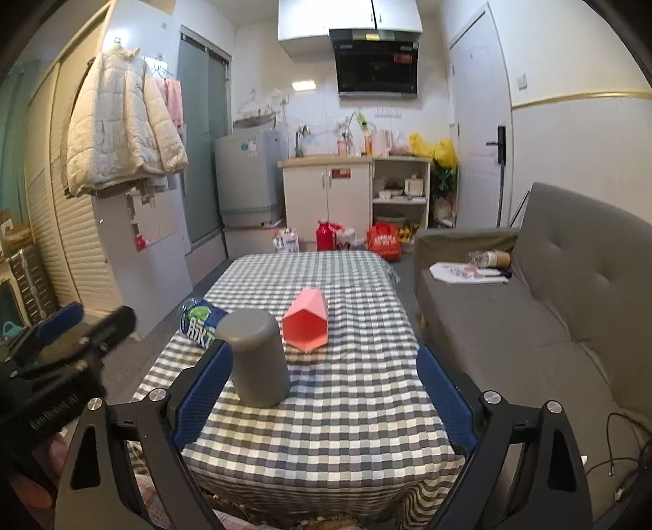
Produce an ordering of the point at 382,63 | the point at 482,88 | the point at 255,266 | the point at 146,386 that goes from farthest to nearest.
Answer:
the point at 382,63, the point at 482,88, the point at 255,266, the point at 146,386

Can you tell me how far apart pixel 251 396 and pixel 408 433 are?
0.174 metres

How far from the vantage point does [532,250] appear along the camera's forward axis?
2.658 feet

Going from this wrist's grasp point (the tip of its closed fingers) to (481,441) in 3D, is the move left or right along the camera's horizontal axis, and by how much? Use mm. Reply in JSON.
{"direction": "right", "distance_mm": 43}

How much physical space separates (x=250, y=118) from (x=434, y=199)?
187.7cm

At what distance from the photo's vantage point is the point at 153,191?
1130mm

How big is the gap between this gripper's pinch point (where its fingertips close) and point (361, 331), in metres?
0.263

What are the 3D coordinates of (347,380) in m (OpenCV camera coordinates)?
(0.026, 0.132, 0.290)

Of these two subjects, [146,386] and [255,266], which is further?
[255,266]

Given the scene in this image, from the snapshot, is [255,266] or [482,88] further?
[482,88]

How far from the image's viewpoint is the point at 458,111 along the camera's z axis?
64.58 inches

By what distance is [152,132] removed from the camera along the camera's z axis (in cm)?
85.0

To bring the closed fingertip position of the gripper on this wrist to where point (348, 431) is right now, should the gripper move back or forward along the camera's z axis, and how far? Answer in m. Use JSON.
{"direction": "forward", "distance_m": 0.096}

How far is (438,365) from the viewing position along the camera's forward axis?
8.8 cm

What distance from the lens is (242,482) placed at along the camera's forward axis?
0.561 feet

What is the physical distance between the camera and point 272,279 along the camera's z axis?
1.854ft

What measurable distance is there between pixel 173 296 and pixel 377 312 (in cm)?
146.7

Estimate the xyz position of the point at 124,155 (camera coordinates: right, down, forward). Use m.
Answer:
(-0.882, -0.517, 0.743)

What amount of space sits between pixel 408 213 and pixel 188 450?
2209mm

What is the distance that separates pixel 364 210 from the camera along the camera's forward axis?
195.1 cm

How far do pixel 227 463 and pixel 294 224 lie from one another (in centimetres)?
198.4

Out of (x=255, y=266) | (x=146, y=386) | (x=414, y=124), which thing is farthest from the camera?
(x=414, y=124)

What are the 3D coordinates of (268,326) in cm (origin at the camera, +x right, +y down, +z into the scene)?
(-5.7, 5.2, 24.1)

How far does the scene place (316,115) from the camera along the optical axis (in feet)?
6.588

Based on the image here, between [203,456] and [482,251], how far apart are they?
1.233 meters

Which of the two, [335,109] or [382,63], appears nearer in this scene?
[382,63]

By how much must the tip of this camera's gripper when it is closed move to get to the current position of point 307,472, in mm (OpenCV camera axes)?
(-18, 150, 52)
